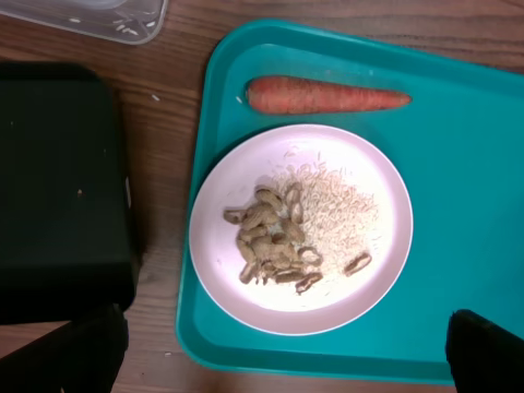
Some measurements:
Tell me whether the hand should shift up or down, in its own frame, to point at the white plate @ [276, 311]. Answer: The gripper should go down.
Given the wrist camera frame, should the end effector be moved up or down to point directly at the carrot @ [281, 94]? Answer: Up, in the image.
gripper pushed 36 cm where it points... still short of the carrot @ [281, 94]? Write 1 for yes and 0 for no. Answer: 0
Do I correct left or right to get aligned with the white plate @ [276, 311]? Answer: For the white plate @ [276, 311], it's left.
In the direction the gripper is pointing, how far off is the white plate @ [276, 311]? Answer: Approximately 17.4 cm.
